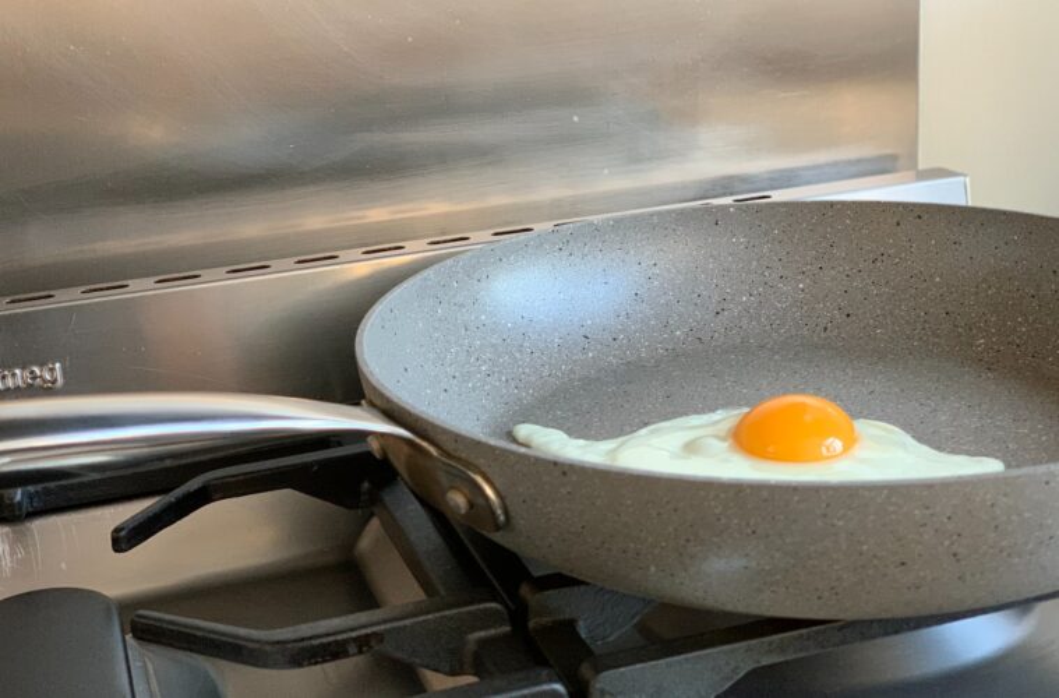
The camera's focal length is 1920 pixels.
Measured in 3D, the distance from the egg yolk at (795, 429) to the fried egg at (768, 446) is 1 cm.
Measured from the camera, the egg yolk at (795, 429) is 59 cm away.
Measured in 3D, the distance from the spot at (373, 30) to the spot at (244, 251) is 10 cm.
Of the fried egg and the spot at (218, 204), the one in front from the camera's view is the fried egg.
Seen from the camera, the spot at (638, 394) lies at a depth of 66 cm.
